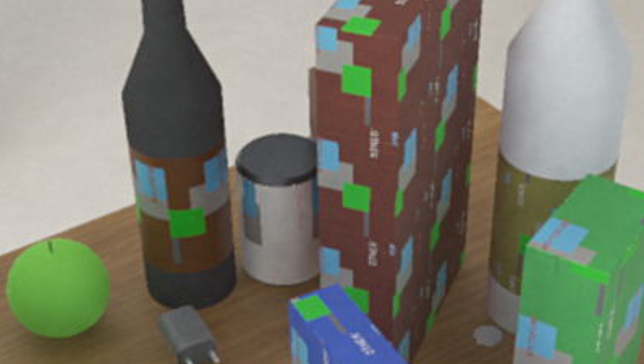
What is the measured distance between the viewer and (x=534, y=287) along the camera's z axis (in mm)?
837

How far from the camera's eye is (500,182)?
93.9 cm

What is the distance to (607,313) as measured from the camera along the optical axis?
2.695 feet

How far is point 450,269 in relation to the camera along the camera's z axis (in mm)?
1026

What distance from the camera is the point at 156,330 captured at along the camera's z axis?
1.005 metres

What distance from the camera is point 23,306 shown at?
96.1 centimetres

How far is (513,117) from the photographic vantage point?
89.6 centimetres

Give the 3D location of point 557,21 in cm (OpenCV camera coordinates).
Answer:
(15.9, -10.8, 85.3)

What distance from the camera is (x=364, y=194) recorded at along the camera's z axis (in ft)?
2.727

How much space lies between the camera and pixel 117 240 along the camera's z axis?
110.3 centimetres
